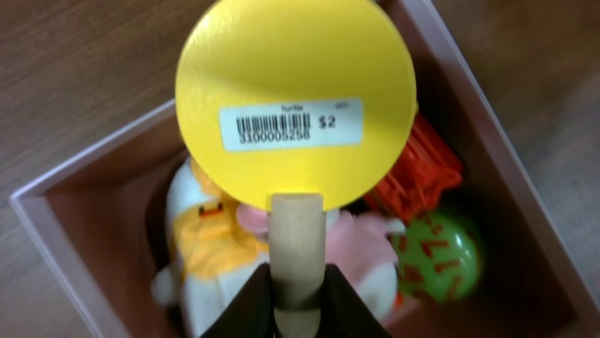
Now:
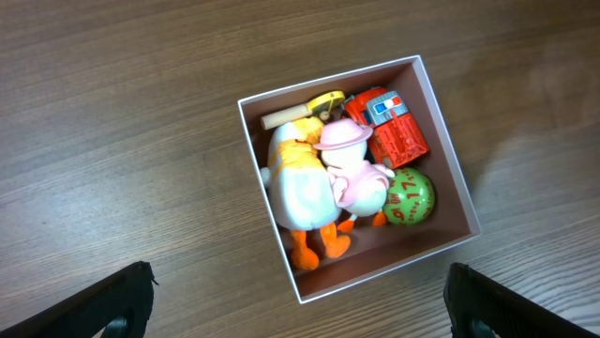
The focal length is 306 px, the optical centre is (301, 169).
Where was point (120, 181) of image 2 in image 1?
out of view
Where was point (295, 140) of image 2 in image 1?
[200, 209]
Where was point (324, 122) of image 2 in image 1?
hidden
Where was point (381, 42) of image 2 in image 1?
out of view
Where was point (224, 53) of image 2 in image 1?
[51, 61]
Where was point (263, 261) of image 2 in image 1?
out of view
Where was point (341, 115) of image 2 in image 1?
hidden
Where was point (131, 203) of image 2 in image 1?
out of view
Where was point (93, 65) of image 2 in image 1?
out of view
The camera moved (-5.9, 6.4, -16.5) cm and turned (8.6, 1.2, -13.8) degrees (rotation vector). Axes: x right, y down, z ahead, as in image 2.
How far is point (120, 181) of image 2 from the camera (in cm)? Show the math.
Same point in image 1: out of view, so can't triangulate
Estimated depth ≈ 34.3 cm
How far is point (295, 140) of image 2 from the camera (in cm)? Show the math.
Same point in image 1: (200, 209)
Lens distortion: small
With the camera's turn undone = (200, 209) rotated by (-8.6, -1.2, 13.8) degrees = (178, 230)
Shift in x = 178 − 295 = -117 px
Pixels from centre = 178 − 301 = -123 px
Depth = (focal length × move right − pixels from centre × move ahead) ÷ shift = (306 × (-5.9) − (-123) × (-16.5)) ÷ (-117) = (-1805.4 − 2029.5) ÷ (-117) = -3834.9 ÷ (-117) = 32.8 cm
